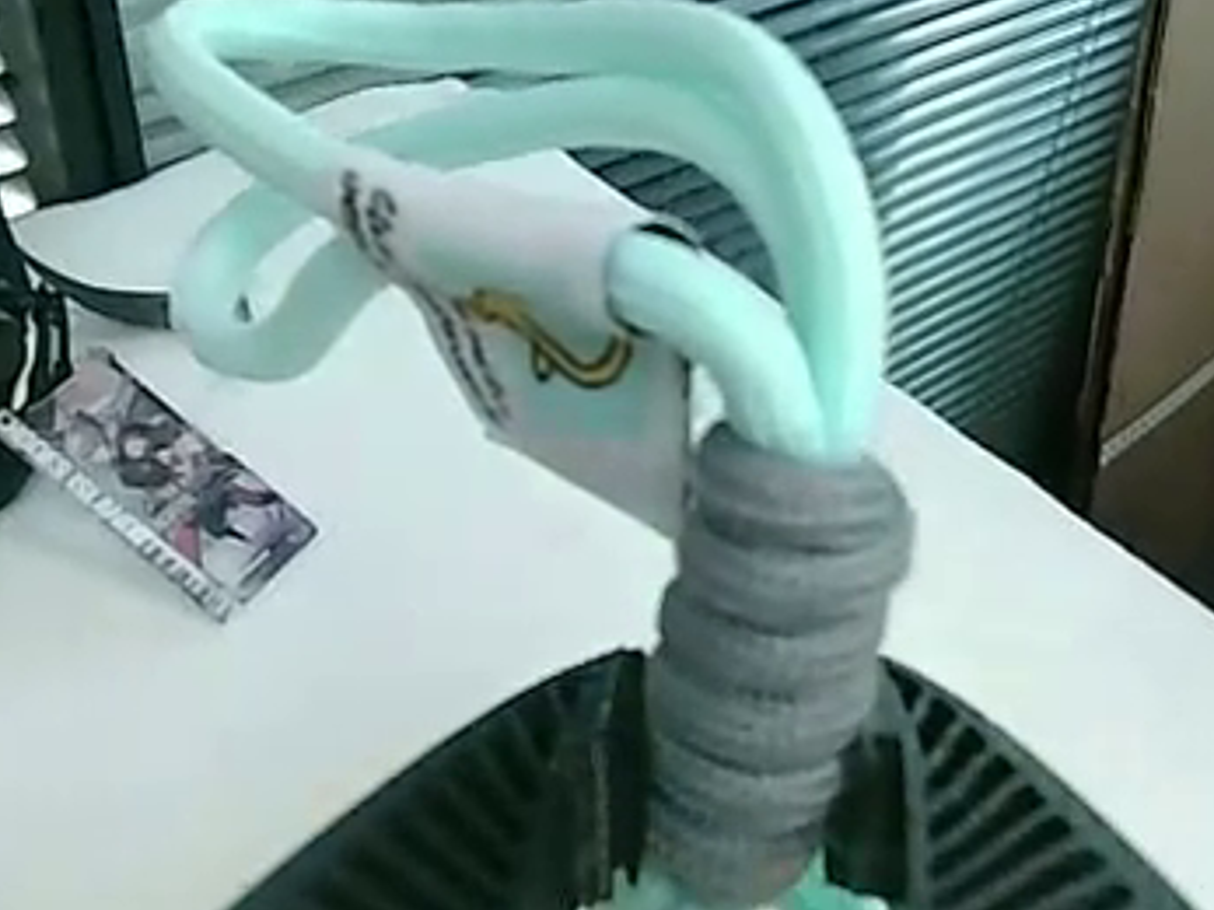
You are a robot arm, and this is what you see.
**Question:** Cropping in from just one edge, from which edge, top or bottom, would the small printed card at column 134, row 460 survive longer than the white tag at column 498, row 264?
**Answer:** top

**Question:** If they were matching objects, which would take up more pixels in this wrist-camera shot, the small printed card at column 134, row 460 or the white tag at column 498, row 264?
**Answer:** the white tag

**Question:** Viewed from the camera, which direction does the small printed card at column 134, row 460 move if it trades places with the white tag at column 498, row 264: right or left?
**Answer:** right

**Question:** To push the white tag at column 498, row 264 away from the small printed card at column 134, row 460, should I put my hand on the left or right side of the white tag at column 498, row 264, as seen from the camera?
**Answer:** left

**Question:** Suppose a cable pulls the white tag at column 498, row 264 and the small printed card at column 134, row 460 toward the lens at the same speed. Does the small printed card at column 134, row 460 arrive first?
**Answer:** no

